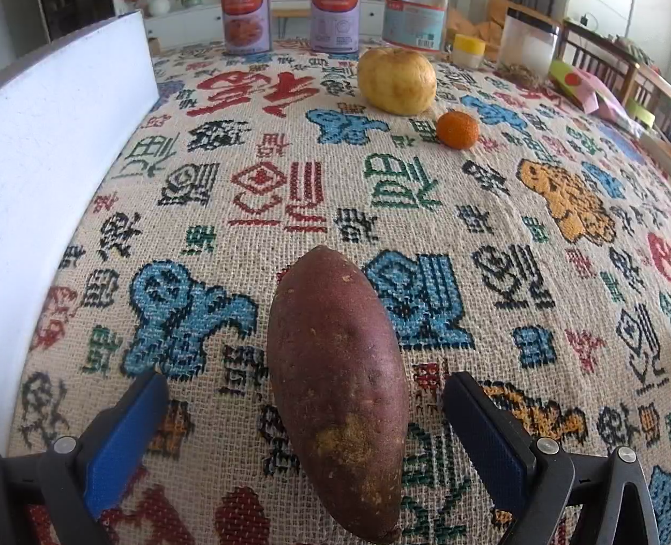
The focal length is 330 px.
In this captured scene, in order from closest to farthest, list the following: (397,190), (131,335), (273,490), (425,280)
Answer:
(273,490)
(131,335)
(425,280)
(397,190)

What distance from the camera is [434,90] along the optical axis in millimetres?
222

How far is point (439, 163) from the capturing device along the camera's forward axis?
0.654ft

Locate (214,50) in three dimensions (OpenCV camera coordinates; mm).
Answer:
(-165, -325, 375)

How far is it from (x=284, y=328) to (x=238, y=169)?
0.13 m

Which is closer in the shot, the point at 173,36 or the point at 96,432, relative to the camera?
the point at 96,432

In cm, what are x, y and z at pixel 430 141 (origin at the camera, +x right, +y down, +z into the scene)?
(7.0, -9.4, 21.7)

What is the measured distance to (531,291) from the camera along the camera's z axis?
14.1cm

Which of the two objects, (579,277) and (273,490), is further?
(579,277)

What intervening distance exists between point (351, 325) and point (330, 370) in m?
0.01

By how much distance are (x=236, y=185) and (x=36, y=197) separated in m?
0.11

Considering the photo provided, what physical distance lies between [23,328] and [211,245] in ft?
0.34

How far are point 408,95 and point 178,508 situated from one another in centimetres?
27.2

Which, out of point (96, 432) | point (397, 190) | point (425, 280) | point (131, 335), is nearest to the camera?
point (96, 432)

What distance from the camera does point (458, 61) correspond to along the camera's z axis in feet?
1.22

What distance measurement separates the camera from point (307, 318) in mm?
88

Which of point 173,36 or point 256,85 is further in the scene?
point 173,36

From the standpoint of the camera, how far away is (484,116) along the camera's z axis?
26.1cm

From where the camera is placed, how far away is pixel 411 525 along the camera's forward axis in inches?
3.18

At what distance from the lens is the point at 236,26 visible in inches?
12.24

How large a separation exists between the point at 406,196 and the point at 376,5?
104.93 inches

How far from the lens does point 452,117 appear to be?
0.20 metres

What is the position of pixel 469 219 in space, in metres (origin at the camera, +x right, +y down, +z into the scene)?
(0.073, -0.029, 0.168)
